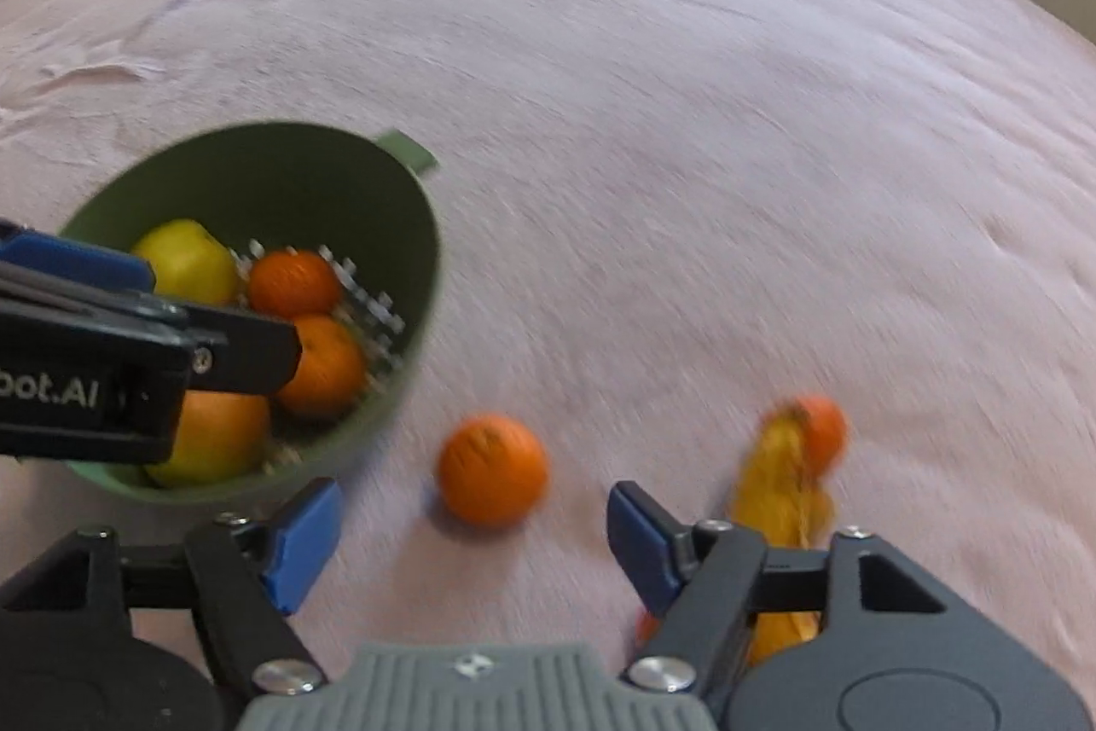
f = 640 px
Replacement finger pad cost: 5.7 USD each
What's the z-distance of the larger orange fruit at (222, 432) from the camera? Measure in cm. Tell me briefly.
Roughly 24.2 cm from the viewpoint.
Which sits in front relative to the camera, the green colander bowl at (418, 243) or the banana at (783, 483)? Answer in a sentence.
The banana is nearer the lens.
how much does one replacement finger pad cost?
One replacement finger pad costs 5.7 USD.
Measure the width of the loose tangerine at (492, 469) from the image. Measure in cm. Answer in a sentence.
It's about 4.6 cm across.
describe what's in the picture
A gripper is over a pale pinkish fabric surface with an orange fruit and a yellow banana-like item on it, next to a green bowl of fruit that another black robot arm is reaching into.
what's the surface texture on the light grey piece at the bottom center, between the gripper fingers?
It has raised parallel ridges running along it.
